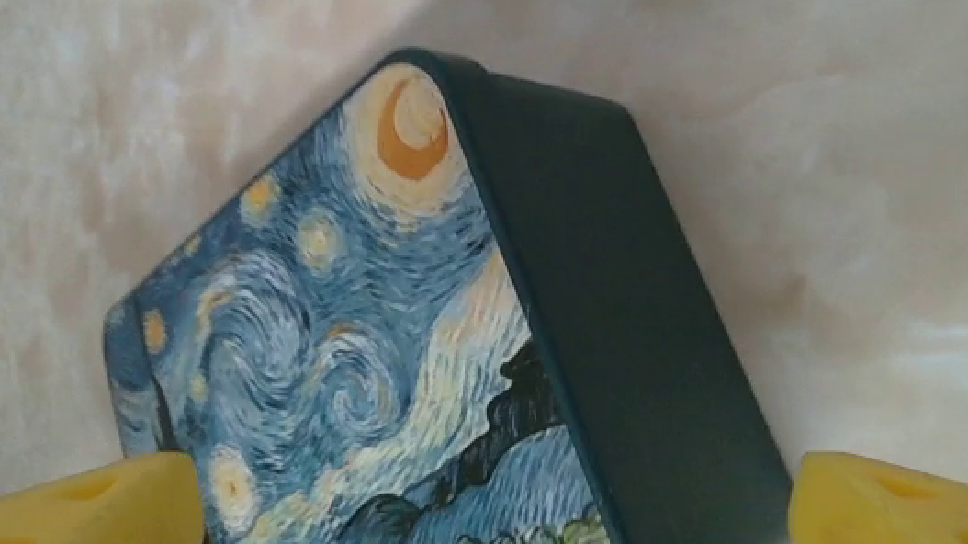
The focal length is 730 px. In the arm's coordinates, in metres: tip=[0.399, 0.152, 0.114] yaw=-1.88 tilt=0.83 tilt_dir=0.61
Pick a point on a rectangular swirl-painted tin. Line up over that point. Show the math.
Rectangular swirl-painted tin: at (438, 362)
Going straight down, the gripper lands at: (781, 366)
Gap right in the image: about -0.038 m
Gap up in the image: about 0.008 m
Image right, in the arm's axes = (cos(yaw), sin(yaw)) = (cos(-1.88), sin(-1.88)) = (-0.304, -0.953)
Image up, in the arm's axes = (-sin(yaw), cos(yaw)) = (0.953, -0.304)
Move = gap right * image right + gap up * image up = -0.038 * (-0.304, -0.953) + 0.008 * (0.953, -0.304) = (0.019, 0.034) m
Target = tip + move = (0.399, 0.152) + (0.019, 0.034) = (0.418, 0.186) m
Distance to move = sqrt(0.019^2 + 0.034^2) = 0.039 m
Lined up before moving (within 0.02 m)? 0.039 >= 0.02, so no
